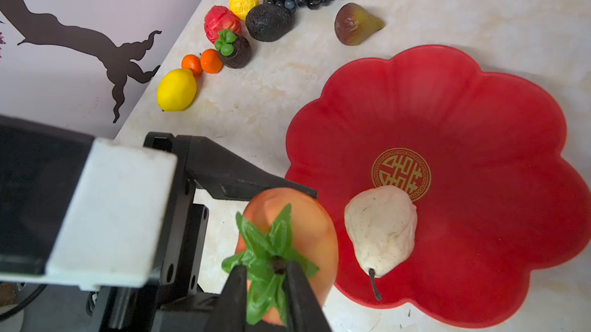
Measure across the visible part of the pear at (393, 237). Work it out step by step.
Actual span ≈ 5.9 cm
Edge pixels: (354, 252), (415, 230)
Span in the image = sqrt((415 - 354)^2 + (252 - 230)^2) = 65 px
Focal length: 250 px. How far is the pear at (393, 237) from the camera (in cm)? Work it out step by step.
Distance from the camera = focal length * actual span / span in the image = 250 * 5.9 / 65 = 22.7 cm
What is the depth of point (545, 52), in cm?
27.0
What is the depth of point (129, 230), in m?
0.059
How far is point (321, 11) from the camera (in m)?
0.440
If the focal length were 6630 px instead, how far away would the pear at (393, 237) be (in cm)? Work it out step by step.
Distance from the camera = focal length * actual span / span in the image = 6630 * 5.9 / 65 = 601.8 cm
